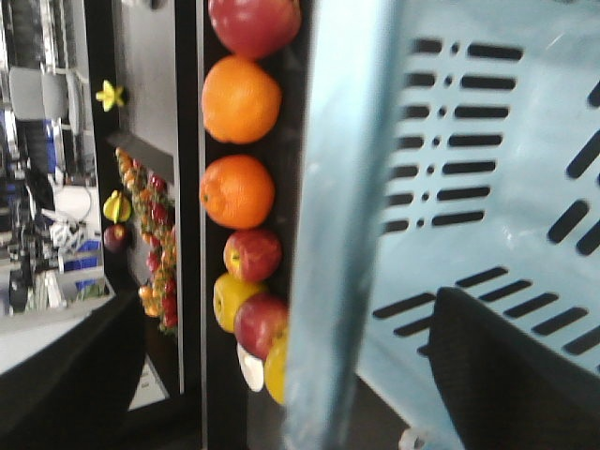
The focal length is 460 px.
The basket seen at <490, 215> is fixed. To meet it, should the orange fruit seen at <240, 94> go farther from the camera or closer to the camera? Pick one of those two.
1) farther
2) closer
2)
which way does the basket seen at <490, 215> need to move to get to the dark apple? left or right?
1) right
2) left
2)
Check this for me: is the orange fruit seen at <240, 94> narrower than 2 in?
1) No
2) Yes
1)
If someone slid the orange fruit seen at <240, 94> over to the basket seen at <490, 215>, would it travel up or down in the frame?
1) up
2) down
2)
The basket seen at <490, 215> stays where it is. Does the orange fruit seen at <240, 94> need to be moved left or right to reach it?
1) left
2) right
2)
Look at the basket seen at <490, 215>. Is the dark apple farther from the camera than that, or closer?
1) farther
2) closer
1)
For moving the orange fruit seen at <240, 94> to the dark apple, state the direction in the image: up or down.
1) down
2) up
1)
